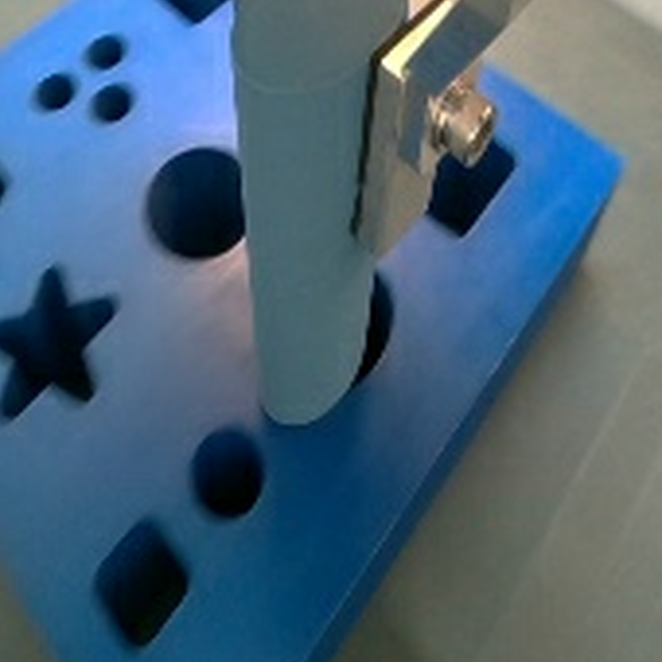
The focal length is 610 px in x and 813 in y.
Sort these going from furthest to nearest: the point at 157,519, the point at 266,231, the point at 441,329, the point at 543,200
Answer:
the point at 543,200 > the point at 441,329 > the point at 157,519 > the point at 266,231

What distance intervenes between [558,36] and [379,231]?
10.45 inches

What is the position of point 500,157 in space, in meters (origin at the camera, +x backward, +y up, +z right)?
(-0.244, 0.052, 0.067)

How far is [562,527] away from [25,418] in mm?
188

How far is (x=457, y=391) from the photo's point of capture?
0.644 ft

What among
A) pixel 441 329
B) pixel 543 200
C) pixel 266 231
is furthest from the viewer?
pixel 543 200

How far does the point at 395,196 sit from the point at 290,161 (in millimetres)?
23

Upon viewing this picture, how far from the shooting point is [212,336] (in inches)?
7.93

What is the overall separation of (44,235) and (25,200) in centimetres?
1.7

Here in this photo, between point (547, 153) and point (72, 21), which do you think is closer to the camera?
point (547, 153)

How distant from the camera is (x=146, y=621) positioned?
20.3 cm

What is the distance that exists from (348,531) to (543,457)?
0.327 feet

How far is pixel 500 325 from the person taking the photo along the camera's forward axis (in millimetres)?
207

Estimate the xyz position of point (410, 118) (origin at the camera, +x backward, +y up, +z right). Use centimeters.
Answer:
(-11.2, 2.9, 1.5)

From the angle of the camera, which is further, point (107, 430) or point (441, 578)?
point (441, 578)

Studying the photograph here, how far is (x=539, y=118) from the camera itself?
0.247 m

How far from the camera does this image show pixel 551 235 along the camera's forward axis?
0.223m

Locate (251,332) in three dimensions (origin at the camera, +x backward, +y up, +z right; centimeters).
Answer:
(-20.3, 0.0, -2.7)

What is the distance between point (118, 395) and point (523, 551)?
14.7 centimetres

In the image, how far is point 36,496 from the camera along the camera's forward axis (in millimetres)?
177

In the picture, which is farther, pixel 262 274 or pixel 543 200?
pixel 543 200

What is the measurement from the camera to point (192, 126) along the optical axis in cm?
24.0

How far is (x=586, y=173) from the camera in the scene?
0.771 ft
